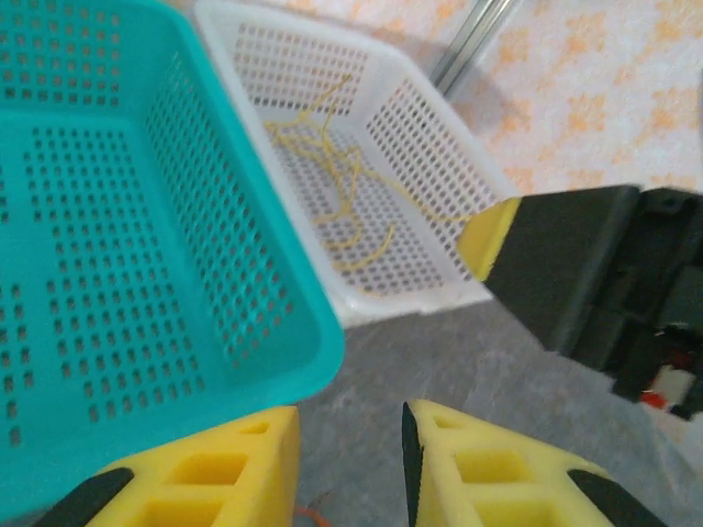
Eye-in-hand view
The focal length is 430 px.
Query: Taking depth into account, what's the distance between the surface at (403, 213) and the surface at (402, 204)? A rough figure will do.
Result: 13 millimeters.
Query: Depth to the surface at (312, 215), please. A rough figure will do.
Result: 426 millimeters.
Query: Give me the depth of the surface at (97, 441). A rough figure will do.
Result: 154 millimeters.
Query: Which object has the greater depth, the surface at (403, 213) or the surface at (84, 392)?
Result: The surface at (403, 213).
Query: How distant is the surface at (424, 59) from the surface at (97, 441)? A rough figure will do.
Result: 639 millimeters.
